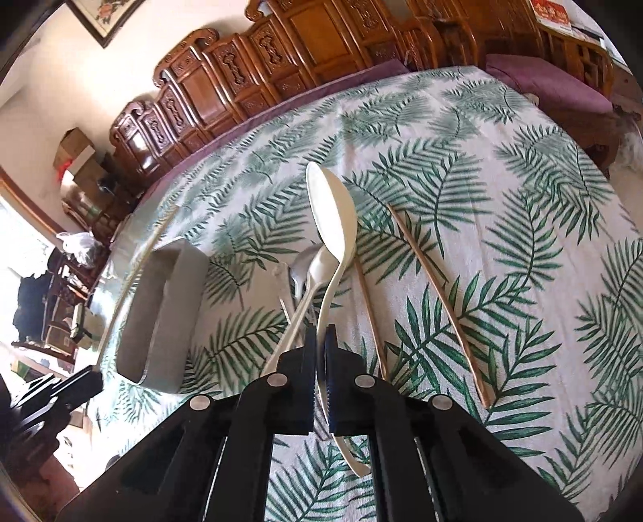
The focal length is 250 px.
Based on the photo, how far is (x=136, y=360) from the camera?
0.280 metres

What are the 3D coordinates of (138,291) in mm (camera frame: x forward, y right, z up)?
(314, -286, -32)

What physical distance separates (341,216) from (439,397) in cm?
9.7

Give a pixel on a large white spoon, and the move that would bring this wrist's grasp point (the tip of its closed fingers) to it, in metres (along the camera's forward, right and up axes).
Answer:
[334, 216], offset (0.004, 0.007, 0.066)

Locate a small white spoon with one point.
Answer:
[317, 273]

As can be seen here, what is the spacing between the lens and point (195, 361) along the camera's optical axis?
254mm

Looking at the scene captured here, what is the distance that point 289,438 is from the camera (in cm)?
16.8

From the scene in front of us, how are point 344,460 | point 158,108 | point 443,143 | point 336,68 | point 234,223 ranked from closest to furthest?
1. point 344,460
2. point 443,143
3. point 234,223
4. point 336,68
5. point 158,108

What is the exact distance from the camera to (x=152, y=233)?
547 mm

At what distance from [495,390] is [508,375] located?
14mm

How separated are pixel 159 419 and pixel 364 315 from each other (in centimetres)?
29.8

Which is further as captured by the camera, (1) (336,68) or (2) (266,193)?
(1) (336,68)

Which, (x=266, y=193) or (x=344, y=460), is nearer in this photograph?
(x=344, y=460)

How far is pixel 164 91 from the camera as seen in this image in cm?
97.2

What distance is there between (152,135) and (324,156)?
5.277 ft

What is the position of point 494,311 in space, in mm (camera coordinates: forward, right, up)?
(151, 131, -30)

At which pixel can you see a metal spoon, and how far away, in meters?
(300, 263), 0.251 meters

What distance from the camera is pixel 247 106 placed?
41.54 inches

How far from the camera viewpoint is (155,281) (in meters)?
0.346

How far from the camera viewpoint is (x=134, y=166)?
1.382 meters
